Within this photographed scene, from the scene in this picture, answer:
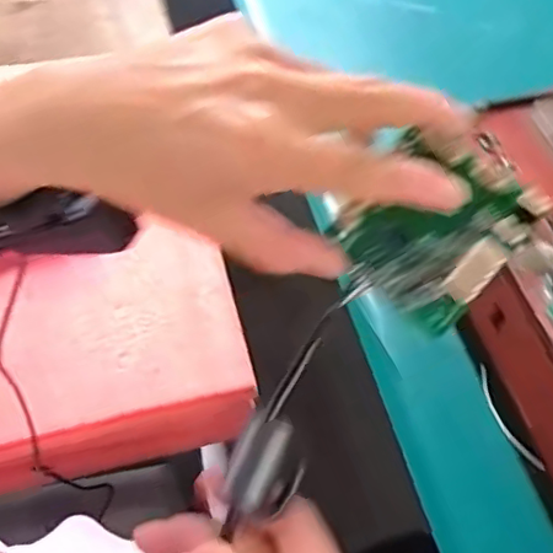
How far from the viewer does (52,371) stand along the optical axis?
22.59 inches

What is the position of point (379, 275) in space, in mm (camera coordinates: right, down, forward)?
(37, 0, 247)

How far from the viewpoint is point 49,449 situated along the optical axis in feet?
1.84

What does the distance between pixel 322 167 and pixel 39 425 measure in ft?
1.34

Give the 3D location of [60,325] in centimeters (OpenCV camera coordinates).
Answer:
(-18.5, 4.1, 59.4)

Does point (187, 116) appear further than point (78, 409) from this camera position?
No

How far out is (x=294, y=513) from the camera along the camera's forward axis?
0.24m

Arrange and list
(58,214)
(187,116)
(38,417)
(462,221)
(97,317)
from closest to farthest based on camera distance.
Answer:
(187,116)
(462,221)
(58,214)
(38,417)
(97,317)

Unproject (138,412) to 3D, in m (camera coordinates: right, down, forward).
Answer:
(-0.112, 0.110, 0.564)

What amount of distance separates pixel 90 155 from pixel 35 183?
0.03m

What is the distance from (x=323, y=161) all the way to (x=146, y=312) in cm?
42.5

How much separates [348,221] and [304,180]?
3.9 centimetres

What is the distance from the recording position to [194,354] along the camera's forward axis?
59.6 cm

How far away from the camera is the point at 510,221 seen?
229 mm

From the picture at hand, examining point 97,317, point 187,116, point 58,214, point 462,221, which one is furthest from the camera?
point 97,317

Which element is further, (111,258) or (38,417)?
(111,258)

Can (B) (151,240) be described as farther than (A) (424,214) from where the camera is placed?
Yes

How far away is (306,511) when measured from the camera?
0.24 metres

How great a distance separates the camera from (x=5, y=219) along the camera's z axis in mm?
282

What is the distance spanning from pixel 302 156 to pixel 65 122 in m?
0.08

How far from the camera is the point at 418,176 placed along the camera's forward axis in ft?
0.74

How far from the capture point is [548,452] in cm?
37.5

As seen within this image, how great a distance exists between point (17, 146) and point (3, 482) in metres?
0.46
